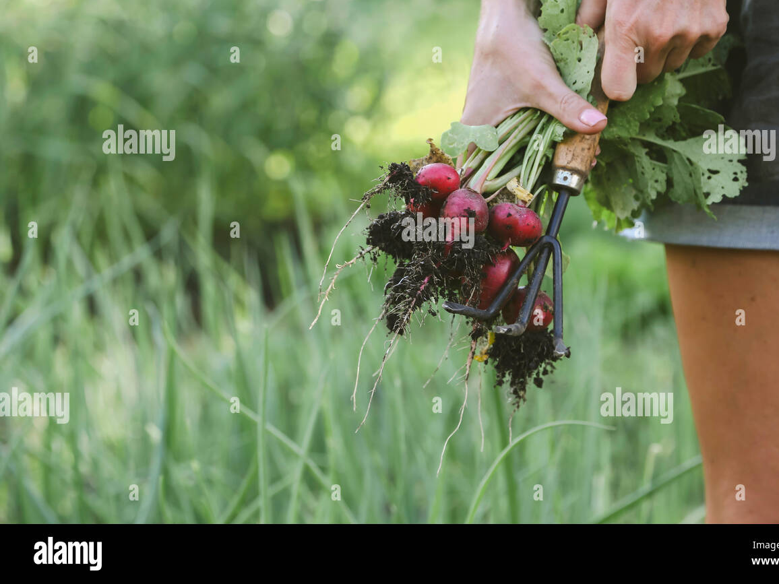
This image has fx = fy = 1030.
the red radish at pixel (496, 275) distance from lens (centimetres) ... 76.5
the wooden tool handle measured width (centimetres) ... 2.7
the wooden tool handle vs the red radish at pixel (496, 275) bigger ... wooden tool handle
